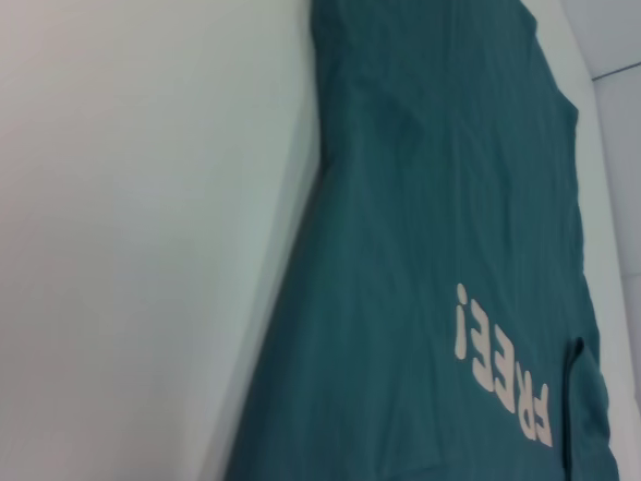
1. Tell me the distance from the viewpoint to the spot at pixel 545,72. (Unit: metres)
0.761
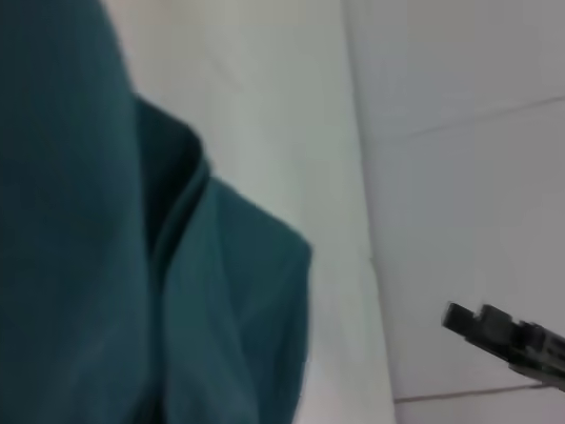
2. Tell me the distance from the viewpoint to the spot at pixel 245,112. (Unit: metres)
0.538
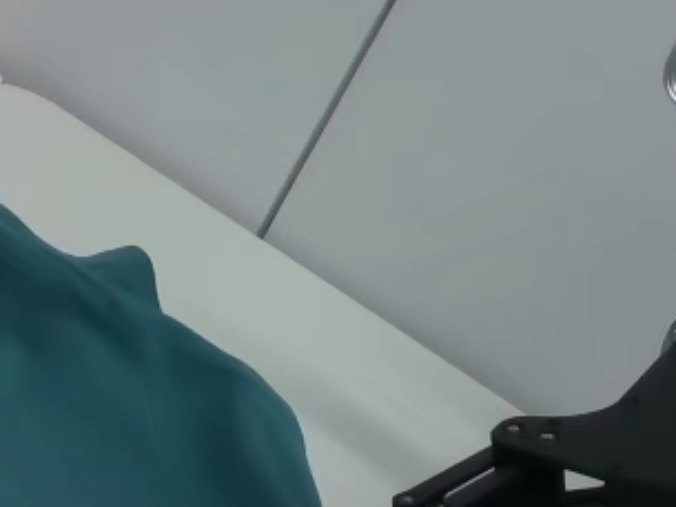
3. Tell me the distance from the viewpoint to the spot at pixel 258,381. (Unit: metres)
0.531
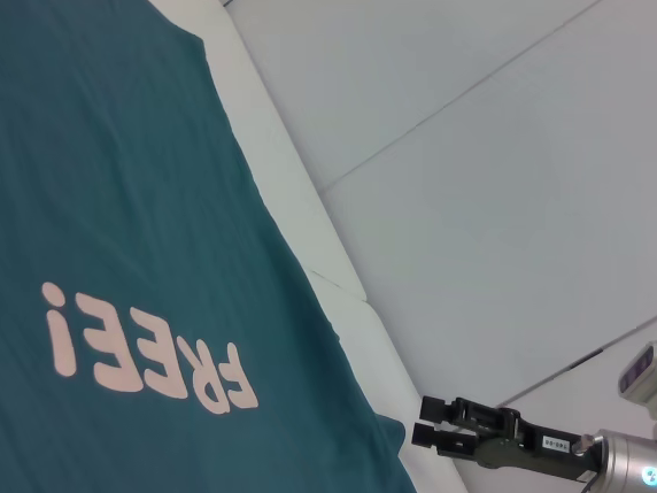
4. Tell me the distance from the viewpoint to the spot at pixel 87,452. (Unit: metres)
0.291
